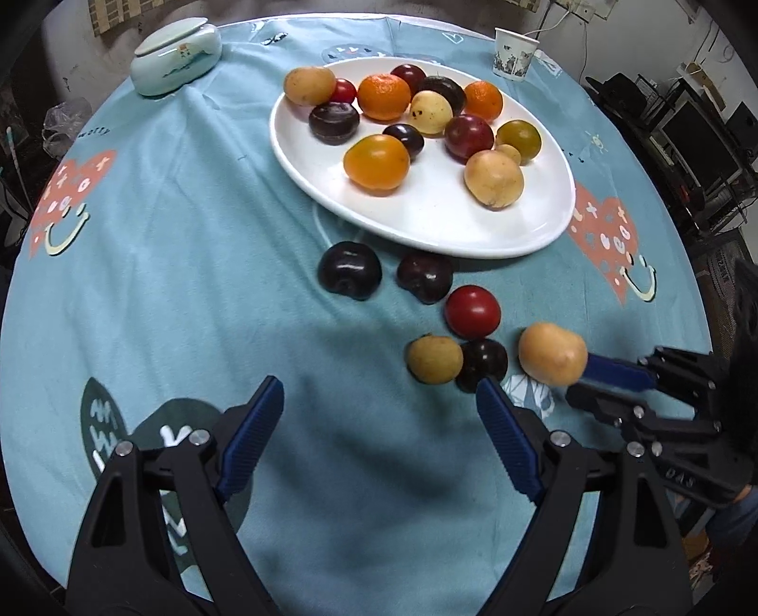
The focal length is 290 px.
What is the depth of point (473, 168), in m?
0.18
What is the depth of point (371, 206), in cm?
18.2
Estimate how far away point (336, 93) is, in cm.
19.5
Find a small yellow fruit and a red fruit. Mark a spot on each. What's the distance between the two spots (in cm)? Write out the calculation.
Small yellow fruit: pixel (435, 359), depth ~ 14.4 cm
Red fruit: pixel (473, 312), depth ~ 15.2 cm
Offset in the image plane ~ 3.3 cm
Depth offset = 15.2 - 14.4 = 0.8 cm
Straight-line distance = sqrt(offset in the image plane**2 + depth offset**2) = sqrt(3.3**2 + 0.8**2) = 3.4 cm
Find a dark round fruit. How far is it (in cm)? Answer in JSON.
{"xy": [483, 365], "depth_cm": 14.5}
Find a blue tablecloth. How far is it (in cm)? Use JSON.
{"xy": [190, 237], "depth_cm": 16.5}
